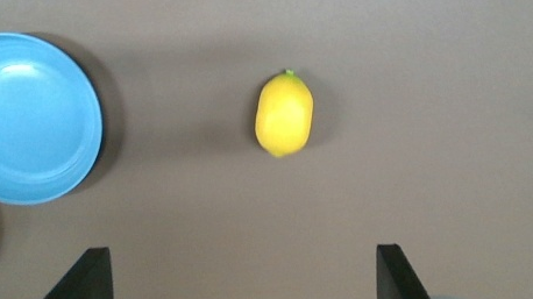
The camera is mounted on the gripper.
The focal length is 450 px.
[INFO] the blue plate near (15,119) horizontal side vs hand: left
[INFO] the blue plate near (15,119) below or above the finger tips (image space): above
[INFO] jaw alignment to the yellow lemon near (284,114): 0.9 inches right, then 0.0 inches up
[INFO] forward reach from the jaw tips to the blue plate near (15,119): 13.8 inches
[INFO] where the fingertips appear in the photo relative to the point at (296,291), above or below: above
